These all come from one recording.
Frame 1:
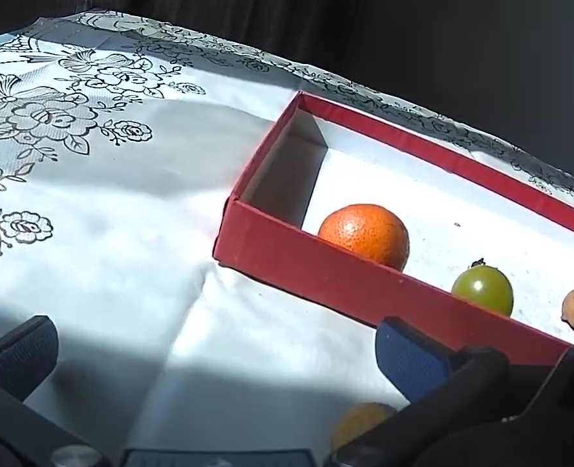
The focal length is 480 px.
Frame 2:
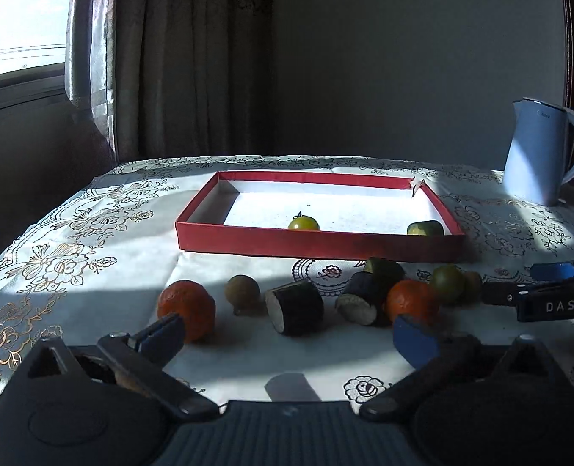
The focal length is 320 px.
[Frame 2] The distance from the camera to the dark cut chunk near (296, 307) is twenty-two centimetres.
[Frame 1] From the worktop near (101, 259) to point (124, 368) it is six centimetres.
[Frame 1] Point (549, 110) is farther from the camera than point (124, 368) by ninety-eight centimetres.
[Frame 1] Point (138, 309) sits eighteen centimetres from the camera.
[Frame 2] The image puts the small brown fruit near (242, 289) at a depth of twenty-five centimetres.
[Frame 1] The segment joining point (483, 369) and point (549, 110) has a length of one hundred thirty centimetres.
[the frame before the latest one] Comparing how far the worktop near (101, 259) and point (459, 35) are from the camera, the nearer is the worktop near (101, 259).
